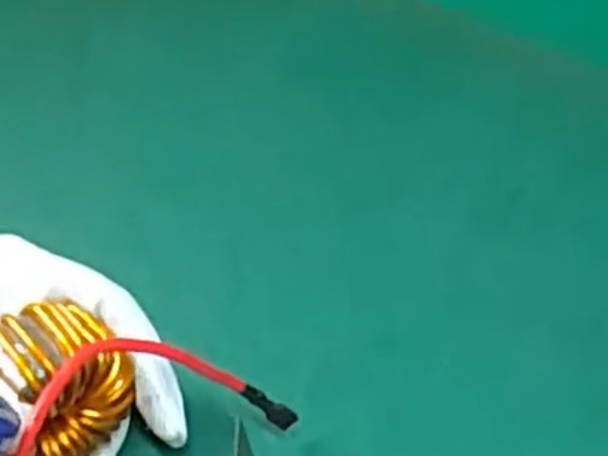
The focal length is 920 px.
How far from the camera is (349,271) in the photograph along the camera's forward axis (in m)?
0.399

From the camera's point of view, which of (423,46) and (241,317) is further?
(423,46)

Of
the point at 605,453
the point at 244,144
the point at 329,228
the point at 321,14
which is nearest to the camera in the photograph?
the point at 605,453

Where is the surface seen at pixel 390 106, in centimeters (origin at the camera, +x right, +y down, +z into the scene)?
(4.3, -6.0, 45.1)

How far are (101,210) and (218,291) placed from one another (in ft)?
0.267

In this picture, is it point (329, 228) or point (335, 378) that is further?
point (329, 228)

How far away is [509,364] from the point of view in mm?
355

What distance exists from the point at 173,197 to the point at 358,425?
15.4 cm

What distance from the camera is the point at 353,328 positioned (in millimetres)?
377

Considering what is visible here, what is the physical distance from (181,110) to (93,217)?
0.080 metres

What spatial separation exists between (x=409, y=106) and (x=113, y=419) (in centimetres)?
21.0

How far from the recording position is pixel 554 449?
1.085 ft

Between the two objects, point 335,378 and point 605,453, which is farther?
point 335,378

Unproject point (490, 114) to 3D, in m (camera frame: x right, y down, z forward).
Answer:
(0.088, -0.054, 0.430)

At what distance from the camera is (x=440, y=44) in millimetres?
473

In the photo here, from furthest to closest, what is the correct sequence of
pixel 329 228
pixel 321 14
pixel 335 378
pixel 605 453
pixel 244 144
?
1. pixel 321 14
2. pixel 244 144
3. pixel 329 228
4. pixel 335 378
5. pixel 605 453

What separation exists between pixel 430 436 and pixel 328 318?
0.070 metres

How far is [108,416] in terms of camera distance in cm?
32.6

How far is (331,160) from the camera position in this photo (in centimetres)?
44.0

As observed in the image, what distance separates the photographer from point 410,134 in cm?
43.8

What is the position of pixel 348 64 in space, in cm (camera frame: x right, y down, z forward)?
(2.3, -8.5, 47.9)

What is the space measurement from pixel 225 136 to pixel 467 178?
0.421ft

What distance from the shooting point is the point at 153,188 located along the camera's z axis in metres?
0.453
